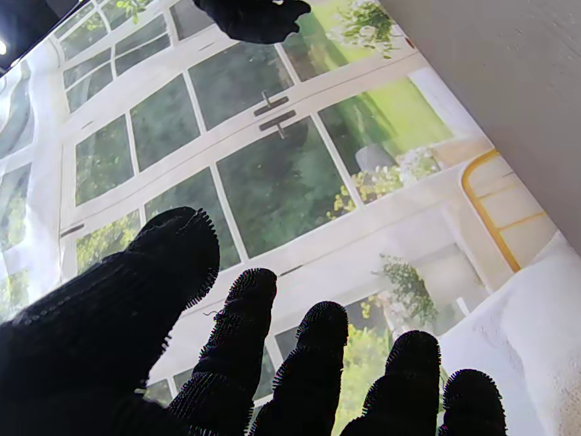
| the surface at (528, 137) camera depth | 42.9 cm |
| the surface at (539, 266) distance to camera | 46.8 cm |
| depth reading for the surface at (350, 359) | 49.6 cm |
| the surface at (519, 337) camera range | 45.5 cm |
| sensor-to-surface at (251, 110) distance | 65.7 cm |
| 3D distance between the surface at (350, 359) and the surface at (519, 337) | 21.0 cm |
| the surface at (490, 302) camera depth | 47.4 cm |
